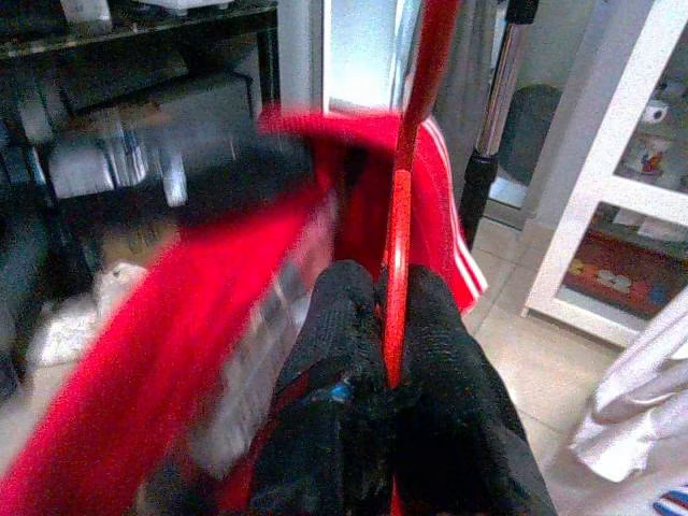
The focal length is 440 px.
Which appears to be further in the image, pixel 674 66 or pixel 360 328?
pixel 674 66

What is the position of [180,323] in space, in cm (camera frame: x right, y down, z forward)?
(-4.4, 1.9, 11.6)

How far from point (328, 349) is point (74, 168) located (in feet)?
0.301

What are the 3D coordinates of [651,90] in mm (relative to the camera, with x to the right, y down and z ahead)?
(592, -312, 811)

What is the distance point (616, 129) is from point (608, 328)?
52.2cm

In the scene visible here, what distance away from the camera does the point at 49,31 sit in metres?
0.963

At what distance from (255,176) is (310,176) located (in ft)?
0.071

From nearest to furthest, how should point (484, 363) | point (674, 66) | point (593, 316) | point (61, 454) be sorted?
point (484, 363)
point (61, 454)
point (674, 66)
point (593, 316)

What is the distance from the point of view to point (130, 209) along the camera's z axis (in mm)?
117

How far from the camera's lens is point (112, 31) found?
3.354ft

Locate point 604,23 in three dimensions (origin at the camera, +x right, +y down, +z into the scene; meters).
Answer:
(0.671, -0.591, 1.086)

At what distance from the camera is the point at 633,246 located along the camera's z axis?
1.016m

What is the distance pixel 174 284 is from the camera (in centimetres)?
11.5

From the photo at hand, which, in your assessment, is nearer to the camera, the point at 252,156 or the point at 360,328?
the point at 360,328

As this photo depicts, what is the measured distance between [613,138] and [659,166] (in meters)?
0.122

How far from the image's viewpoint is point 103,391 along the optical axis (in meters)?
0.096

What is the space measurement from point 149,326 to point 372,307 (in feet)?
0.211

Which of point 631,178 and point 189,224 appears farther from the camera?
point 631,178

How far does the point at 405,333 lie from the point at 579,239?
1.083 m

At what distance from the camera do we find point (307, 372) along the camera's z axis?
2.37 inches

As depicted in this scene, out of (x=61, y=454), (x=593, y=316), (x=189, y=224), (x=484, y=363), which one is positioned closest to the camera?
(x=484, y=363)

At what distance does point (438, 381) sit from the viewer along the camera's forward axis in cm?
6.0

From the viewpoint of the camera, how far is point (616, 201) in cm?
91.6
